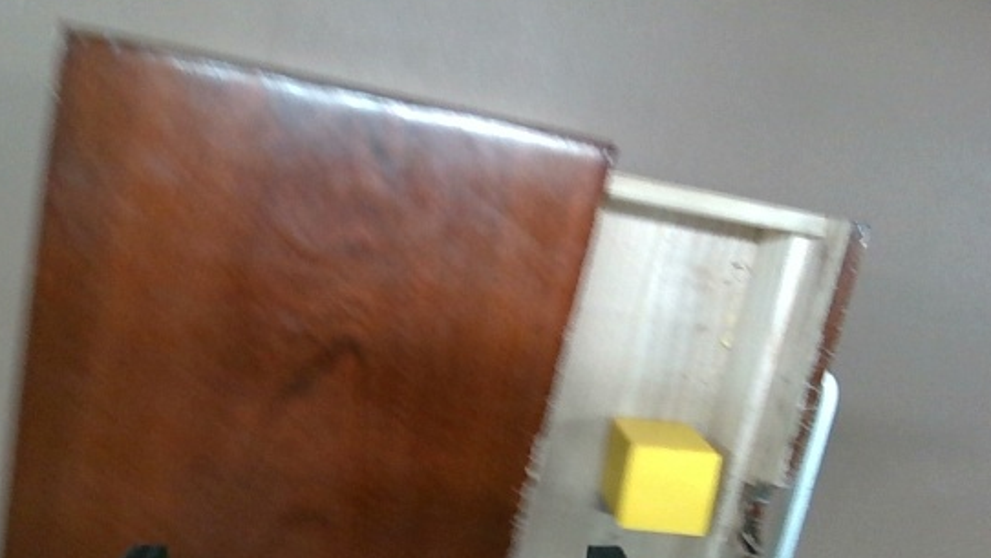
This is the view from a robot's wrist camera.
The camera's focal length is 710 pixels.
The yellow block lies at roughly 38 centimetres from the camera.
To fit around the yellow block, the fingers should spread 6 centimetres.
